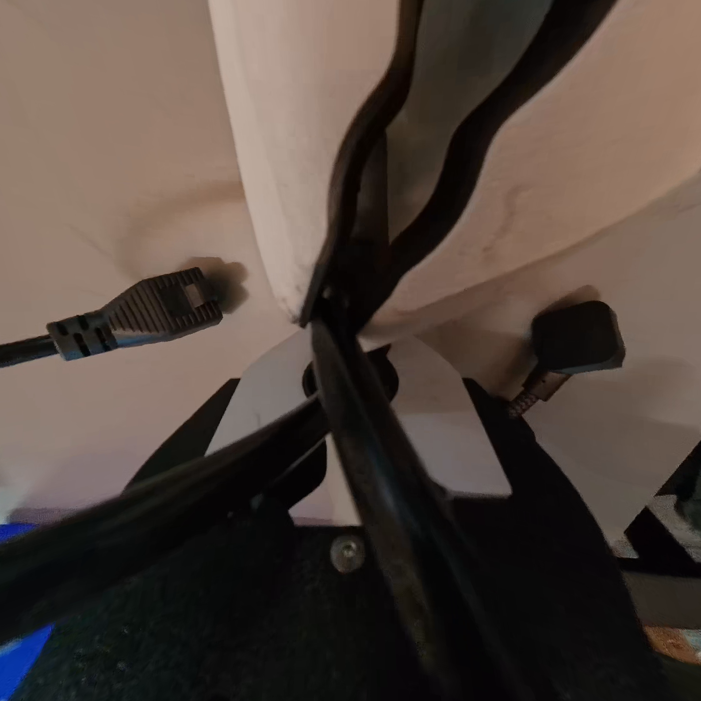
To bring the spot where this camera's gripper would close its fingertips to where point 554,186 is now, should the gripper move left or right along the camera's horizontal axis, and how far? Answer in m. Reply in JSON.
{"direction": "right", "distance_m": 0.027}

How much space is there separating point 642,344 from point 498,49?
173 mm

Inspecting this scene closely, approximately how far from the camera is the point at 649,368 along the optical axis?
0.594ft

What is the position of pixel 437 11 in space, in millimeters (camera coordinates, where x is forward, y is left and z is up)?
(113, -33, 130)

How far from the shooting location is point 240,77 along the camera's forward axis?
3.6 centimetres

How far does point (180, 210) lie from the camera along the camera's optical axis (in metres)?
0.145

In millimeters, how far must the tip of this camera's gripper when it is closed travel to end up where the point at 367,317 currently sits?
87

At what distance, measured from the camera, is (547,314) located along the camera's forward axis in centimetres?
16.0

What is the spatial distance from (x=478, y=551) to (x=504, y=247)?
5.0cm

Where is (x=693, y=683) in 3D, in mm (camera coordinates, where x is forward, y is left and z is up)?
(202, -236, -229)

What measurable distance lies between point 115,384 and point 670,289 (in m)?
0.331

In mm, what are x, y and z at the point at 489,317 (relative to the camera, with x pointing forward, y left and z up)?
(168, -80, 19)

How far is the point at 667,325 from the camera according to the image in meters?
0.169

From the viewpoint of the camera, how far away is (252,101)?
37 millimetres

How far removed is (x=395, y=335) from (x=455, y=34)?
137 mm

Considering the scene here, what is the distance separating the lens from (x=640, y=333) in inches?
6.74

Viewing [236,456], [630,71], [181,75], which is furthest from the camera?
[181,75]

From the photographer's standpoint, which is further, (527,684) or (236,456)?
(236,456)

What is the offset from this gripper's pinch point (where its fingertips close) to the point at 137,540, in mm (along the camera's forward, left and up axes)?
(-98, 32, -40)

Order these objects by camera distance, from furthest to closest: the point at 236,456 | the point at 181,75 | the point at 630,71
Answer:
the point at 181,75 → the point at 236,456 → the point at 630,71

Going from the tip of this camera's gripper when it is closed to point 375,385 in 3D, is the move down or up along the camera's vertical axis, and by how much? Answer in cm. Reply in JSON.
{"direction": "down", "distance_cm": 1.7}

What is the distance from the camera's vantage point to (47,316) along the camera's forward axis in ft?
0.557

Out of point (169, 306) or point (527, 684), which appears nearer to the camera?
point (527, 684)

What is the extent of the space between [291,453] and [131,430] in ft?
0.664

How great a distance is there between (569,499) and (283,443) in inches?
2.40

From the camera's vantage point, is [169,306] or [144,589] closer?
[144,589]

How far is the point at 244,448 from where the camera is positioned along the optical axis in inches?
2.37
